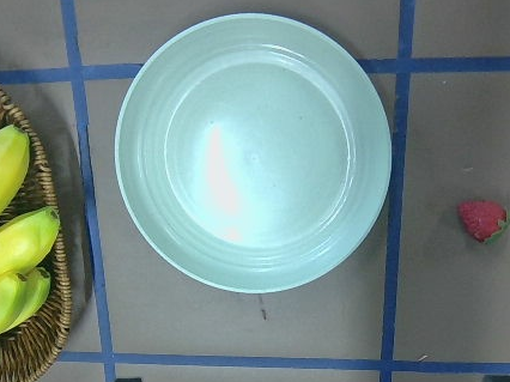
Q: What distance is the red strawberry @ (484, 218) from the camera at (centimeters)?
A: That's 39.8 cm.
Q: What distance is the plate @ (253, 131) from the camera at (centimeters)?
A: That's 41.2 cm.
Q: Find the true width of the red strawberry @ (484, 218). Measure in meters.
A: roughly 0.033 m
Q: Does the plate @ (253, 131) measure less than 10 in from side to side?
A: yep
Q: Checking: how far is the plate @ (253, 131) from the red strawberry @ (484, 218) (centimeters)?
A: Approximately 17.8 cm.
